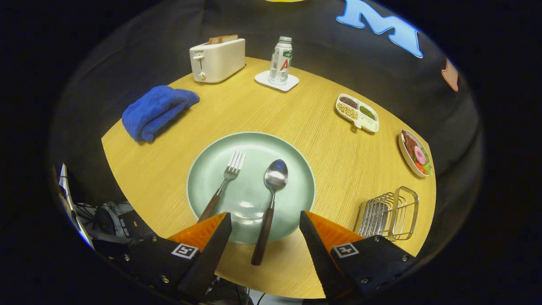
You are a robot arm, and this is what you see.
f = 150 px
* **camera range to pixel (x=279, y=80):** 392 mm
* **pixel (x=222, y=168) distance to camera:** 235 mm
* **pixel (x=266, y=267) or pixel (x=328, y=197) in front:** pixel (x=266, y=267)
* **depth of pixel (x=214, y=153):** 241 mm
